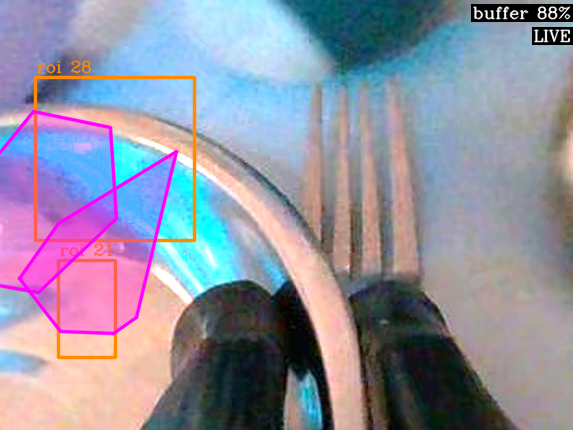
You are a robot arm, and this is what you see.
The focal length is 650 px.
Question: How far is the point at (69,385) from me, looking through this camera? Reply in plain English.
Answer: The z-distance from the camera to the point at (69,385) is 12.1 cm.

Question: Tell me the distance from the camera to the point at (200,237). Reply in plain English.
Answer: From the viewpoint of this photo, the point at (200,237) is 11.5 cm away.

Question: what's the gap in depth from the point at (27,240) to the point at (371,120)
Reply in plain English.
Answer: The difference in camera distance, the point at (371,120) minus the point at (27,240), is 2.1 cm.

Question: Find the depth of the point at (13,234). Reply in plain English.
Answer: The depth at the point at (13,234) is 13.6 cm.

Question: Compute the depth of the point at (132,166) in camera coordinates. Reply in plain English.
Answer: Along the camera's viewing axis, the point at (132,166) is 11.7 cm out.

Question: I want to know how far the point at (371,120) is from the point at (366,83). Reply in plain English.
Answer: The direct distance between the point at (371,120) and the point at (366,83) works out to 1.6 cm.

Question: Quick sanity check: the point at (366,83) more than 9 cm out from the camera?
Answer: yes

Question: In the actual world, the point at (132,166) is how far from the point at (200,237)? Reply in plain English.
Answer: The actual distance between the point at (132,166) and the point at (200,237) is close to 1.8 cm.

